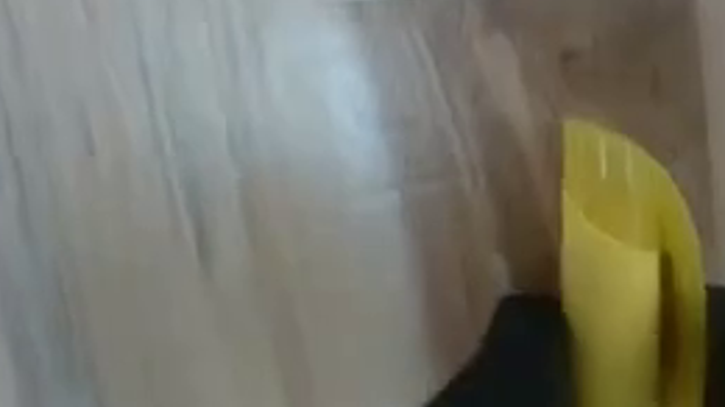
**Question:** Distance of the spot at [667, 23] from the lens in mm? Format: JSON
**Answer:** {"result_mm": 90}

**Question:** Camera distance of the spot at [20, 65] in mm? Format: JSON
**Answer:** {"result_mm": 105}

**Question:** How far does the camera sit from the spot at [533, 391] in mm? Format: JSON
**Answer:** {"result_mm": 77}

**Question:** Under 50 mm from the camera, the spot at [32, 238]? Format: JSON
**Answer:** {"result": false}

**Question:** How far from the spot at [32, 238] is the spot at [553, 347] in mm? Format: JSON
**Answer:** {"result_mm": 59}

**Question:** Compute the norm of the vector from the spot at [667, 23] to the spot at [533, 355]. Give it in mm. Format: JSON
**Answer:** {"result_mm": 37}

